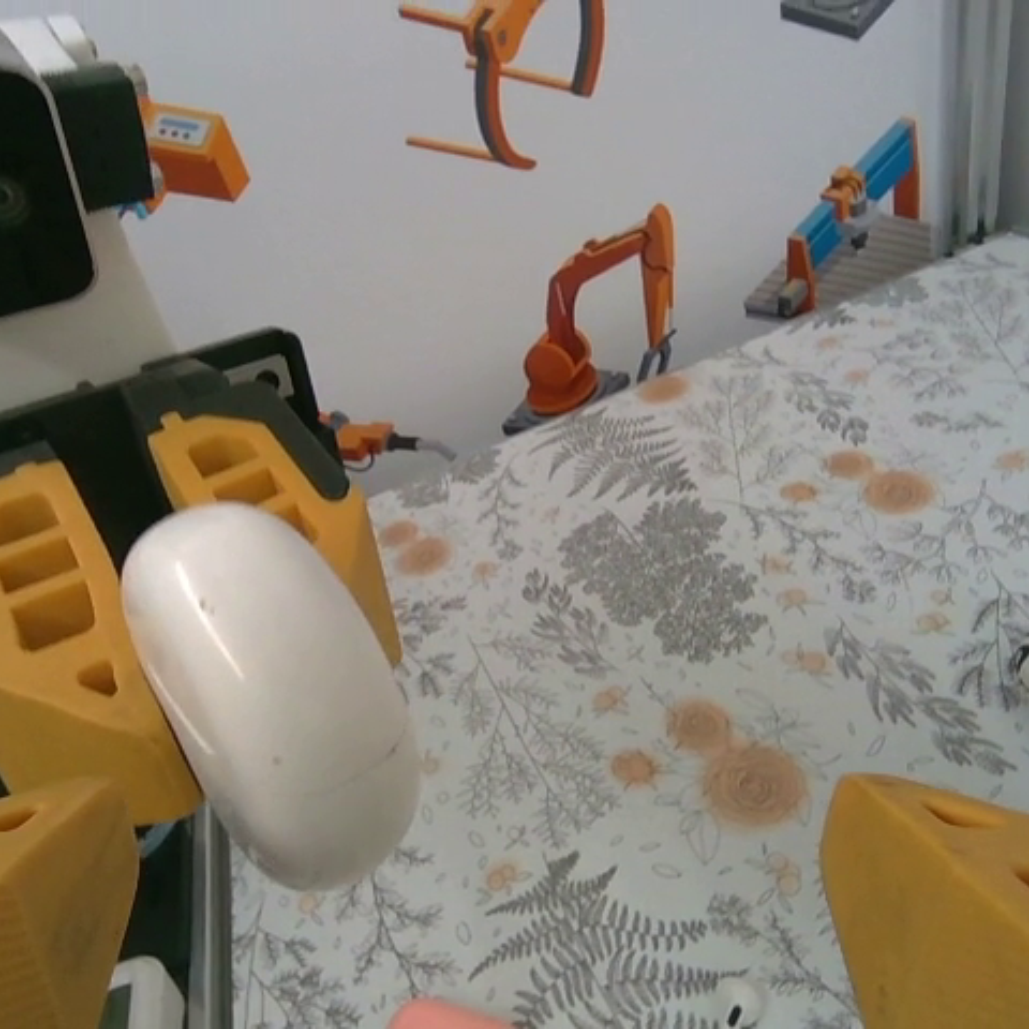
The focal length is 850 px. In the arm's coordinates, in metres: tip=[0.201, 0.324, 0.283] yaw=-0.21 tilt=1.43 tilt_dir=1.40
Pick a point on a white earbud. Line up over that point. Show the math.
White earbud: at (740, 997)
Where the gripper would land: below the picture
Gap right in the picture ~ 0.025 m
Gap up in the picture ~ 0.095 m
Picture right, in the arm's axes = (cos(yaw), sin(yaw)) = (cos(-0.21), sin(-0.21)) = (0.978, -0.208)
Picture up, in the arm's axes = (-sin(yaw), cos(yaw)) = (0.208, 0.978)
Move = gap right * picture right + gap up * picture up = 0.025 * (0.978, -0.208) + 0.095 * (0.208, 0.978) = (0.044, 0.088) m
New position = tip + move = (0.201, 0.324) + (0.044, 0.088) = (0.245, 0.412) m
Length of the move = sqrt(0.044**2 + 0.088**2) = 0.098 m
Lined up before the move (within 0.02 m)? 0.098 >= 0.02, so no
